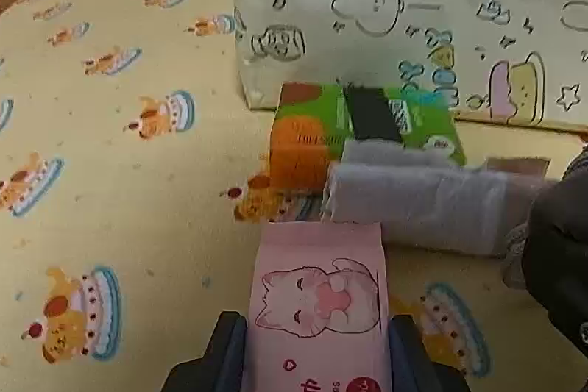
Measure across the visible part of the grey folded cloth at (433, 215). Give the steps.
True size ≈ 3.2 cm
Opposite edges: (427, 249), (444, 157)
Size in pixels = √((444 - 427)² + (249 - 157)²) = 94 px
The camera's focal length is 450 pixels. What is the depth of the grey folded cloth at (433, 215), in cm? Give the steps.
Distance = focal length · true size / size in pixels = 450 · 3.2 / 94 = 15.3 cm
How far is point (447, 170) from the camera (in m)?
0.147
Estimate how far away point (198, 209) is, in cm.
17.0
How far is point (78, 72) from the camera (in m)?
0.250
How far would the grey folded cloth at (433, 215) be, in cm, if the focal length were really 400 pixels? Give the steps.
Distance = focal length · true size / size in pixels = 400 · 3.2 / 94 = 13.6 cm
